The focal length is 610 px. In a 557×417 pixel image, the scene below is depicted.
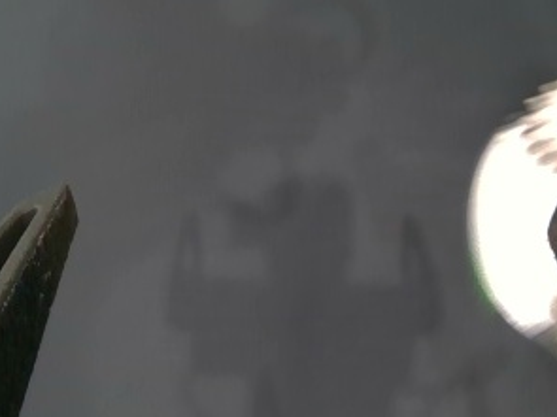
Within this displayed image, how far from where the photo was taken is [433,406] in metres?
0.309

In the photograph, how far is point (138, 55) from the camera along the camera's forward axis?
0.986ft

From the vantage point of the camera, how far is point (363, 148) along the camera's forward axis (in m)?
0.302

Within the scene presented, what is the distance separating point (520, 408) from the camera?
30.9 centimetres

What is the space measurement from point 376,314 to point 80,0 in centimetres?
21.3

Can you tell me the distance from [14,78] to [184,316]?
0.477ft

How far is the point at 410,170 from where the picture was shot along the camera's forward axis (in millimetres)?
302

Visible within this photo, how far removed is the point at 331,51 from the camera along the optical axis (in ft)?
0.982

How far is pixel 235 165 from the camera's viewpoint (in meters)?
0.303

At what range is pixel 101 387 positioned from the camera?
310mm

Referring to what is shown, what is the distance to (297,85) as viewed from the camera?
30.0cm

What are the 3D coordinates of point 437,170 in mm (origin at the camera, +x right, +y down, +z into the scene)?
(77, -18, 302)

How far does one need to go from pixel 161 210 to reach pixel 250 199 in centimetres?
4.5

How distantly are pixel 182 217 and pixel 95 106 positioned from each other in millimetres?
70

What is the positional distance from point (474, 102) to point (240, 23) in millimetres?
119

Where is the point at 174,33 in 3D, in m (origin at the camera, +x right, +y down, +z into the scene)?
(-0.051, -0.085, 0.300)

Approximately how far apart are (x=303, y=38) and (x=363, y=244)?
104 mm

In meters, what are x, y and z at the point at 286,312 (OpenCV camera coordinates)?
(0.004, 0.052, 0.307)
